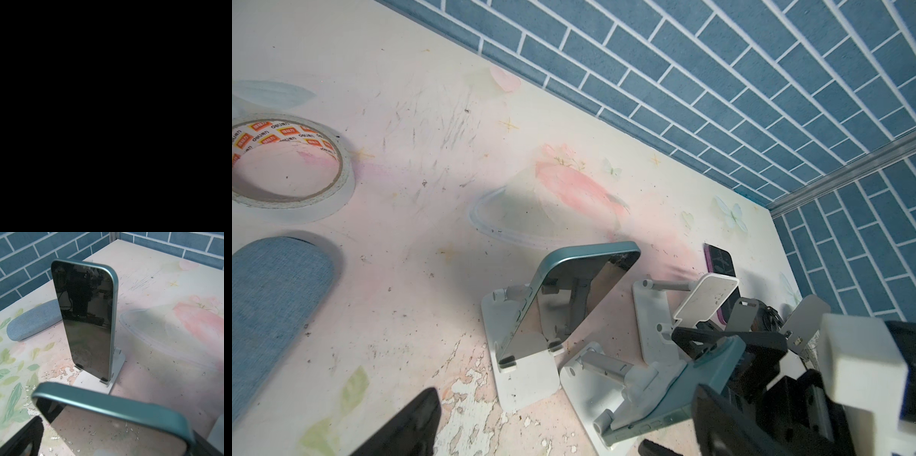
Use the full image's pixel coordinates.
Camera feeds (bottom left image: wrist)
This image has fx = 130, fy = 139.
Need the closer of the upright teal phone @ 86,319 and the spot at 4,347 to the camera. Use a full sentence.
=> The upright teal phone @ 86,319 and the spot at 4,347 differ in depth, and the closer of them is the upright teal phone @ 86,319.
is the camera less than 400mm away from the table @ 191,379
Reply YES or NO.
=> YES
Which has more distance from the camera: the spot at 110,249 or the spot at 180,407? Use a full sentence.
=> In terms of distance to the camera, between the spot at 180,407 and the spot at 110,249 the larger belongs to the spot at 110,249.
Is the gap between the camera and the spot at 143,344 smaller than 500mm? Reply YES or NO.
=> YES
